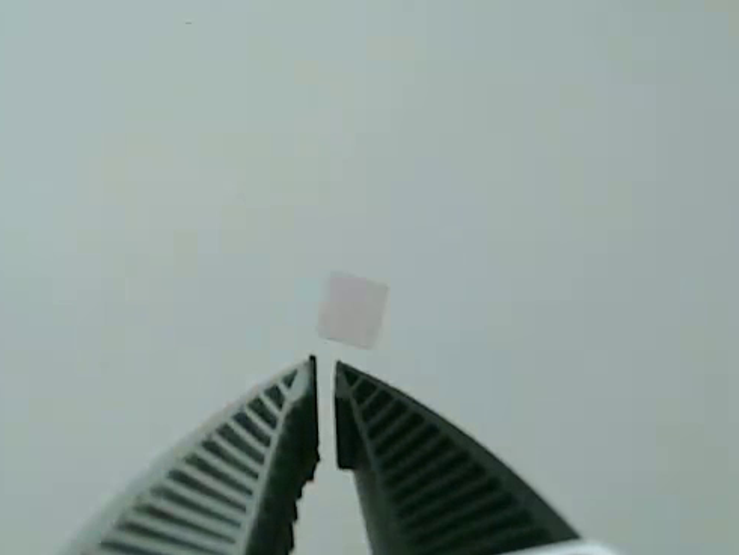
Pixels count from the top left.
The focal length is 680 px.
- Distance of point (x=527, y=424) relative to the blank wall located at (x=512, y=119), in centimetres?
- 29.8 cm
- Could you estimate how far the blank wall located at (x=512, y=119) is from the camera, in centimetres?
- 66.2 cm
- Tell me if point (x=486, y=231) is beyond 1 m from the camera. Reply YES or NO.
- NO
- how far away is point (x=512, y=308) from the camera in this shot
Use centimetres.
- 65.9 cm
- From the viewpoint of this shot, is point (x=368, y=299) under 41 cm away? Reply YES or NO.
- NO
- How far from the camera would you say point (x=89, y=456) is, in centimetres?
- 50.9 cm
